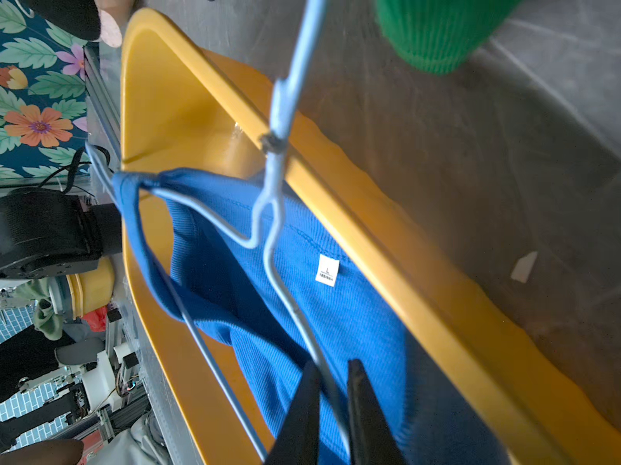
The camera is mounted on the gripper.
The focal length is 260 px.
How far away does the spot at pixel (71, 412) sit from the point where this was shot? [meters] 0.849 meters
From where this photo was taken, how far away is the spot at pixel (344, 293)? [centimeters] 14.4 centimeters
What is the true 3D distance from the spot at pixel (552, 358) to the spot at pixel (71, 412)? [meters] 1.199 meters
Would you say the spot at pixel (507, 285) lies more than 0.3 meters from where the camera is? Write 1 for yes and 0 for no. 0
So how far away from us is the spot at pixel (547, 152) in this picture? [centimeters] 8.8 centimeters
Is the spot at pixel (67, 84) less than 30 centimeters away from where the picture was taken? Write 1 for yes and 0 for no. 0
